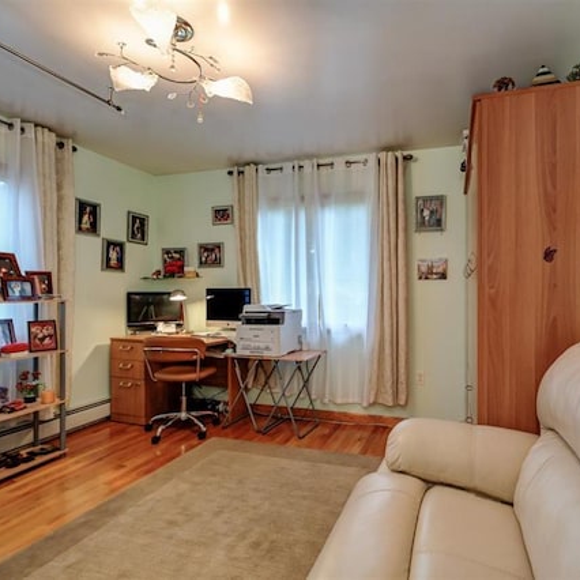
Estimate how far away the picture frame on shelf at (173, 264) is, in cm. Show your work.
Opposite edges: (173, 247), (173, 277)
True size: about 32.1 cm
Size in pixels = 277 - 247 = 30 px
Focal length: about 370 px
Depth = focal length * true size / size in pixels = 370 * 32.1 / 30 = 395.9 cm
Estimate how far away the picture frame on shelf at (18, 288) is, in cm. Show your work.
Opposite edges: (2, 289), (34, 289)
True size: about 21.1 cm
Size in pixels = 34 - 2 = 32 px
Depth = focal length * true size / size in pixels = 370 * 21.1 / 32 = 244.0 cm
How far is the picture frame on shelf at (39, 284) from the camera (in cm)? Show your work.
Opposite edges: (25, 275), (52, 275)
True size: about 19.3 cm
Size in pixels = 52 - 25 = 27 px
Depth = focal length * true size / size in pixels = 370 * 19.3 / 27 = 264.5 cm
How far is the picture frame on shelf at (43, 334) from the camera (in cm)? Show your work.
Opposite edges: (43, 319), (43, 351)
True size: about 22.4 cm
Size in pixels = 351 - 319 = 32 px
Depth = focal length * true size / size in pixels = 370 * 22.4 / 32 = 259.0 cm
